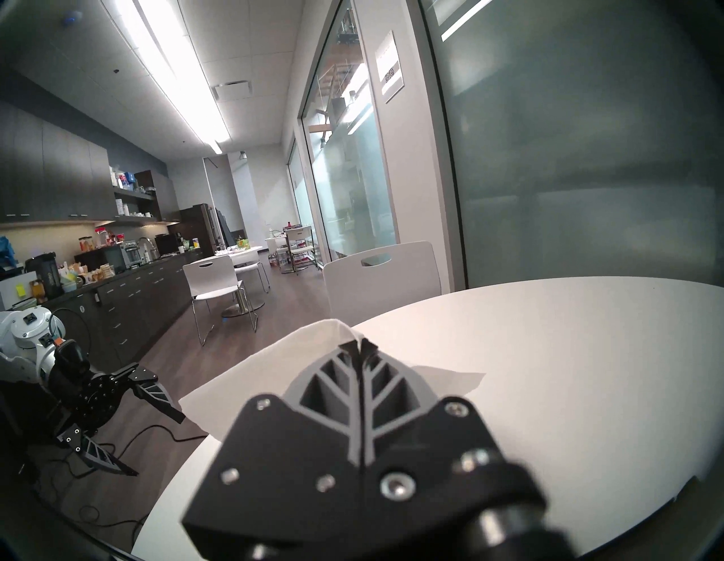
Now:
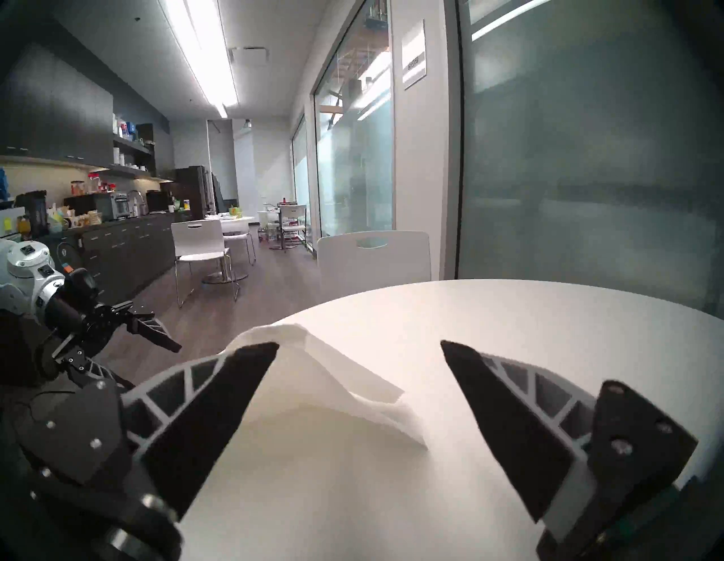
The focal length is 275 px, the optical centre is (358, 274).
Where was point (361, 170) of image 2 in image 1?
[359, 181]
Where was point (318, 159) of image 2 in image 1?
[316, 179]
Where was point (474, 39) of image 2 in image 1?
[444, 40]
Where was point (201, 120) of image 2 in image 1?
[197, 159]
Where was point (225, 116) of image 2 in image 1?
[220, 151]
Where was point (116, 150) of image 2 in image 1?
[118, 201]
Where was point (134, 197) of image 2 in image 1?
[144, 244]
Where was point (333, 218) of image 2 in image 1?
[338, 234]
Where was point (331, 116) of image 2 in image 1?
[321, 134]
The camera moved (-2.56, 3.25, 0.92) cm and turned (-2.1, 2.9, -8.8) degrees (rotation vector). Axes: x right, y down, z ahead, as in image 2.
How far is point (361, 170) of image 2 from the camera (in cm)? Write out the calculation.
In image 1: (359, 181)
Lens distortion: small
Corrected for the turn = (359, 181) rotated by (2.1, -2.9, 8.8) degrees = (360, 170)
Disparity in x = 360 - 361 = -1 px, too small to triangulate
Depth ≈ 228.1 cm
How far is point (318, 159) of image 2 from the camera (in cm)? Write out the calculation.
In image 1: (316, 179)
Lens distortion: small
Corrected for the turn = (316, 179) rotated by (2.1, -2.9, 8.8) degrees = (317, 160)
Disparity in x = 317 - 318 = -1 px, too small to triangulate
Depth ≈ 398.5 cm
